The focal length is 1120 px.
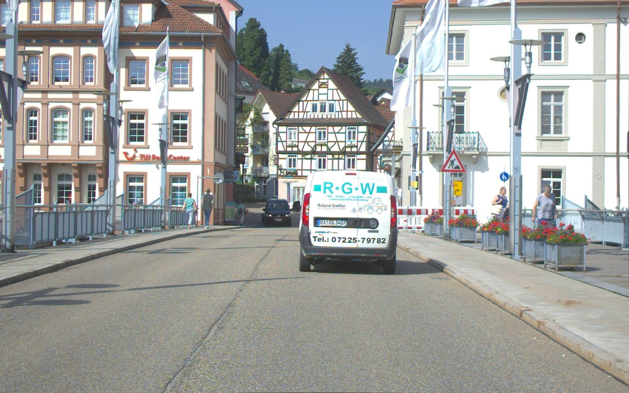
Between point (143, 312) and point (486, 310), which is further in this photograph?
point (486, 310)

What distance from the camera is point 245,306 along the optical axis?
1356 cm

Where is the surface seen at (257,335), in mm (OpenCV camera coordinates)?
(-538, 1384, 10933)

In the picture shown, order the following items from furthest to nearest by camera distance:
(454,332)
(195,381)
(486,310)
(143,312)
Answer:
(486,310) → (143,312) → (454,332) → (195,381)

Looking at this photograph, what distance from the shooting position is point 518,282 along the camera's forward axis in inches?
672

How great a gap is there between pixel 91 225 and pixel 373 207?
13416 mm

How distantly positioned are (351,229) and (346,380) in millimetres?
11117

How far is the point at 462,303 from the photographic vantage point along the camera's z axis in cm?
1480

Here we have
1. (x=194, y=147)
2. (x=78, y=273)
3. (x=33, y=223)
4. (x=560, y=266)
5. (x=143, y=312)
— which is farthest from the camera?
(x=194, y=147)

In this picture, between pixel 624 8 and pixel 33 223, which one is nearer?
pixel 33 223

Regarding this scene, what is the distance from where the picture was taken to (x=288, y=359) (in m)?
9.48

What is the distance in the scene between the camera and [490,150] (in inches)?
2049

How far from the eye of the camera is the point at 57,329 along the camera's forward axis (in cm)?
1104

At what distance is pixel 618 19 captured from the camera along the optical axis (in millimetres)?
51120

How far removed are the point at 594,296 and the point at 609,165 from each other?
37467 millimetres

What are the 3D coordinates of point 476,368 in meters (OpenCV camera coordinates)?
(1.35, 1.44, 9.22)

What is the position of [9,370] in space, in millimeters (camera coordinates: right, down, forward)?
(-2342, 1367, 8695)

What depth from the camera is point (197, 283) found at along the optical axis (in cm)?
1651

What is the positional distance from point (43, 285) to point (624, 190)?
3949cm

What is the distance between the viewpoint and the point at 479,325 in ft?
40.4

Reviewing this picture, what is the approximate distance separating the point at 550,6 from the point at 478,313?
133 feet

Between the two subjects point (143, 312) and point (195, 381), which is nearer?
point (195, 381)

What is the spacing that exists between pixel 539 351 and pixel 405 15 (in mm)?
45659
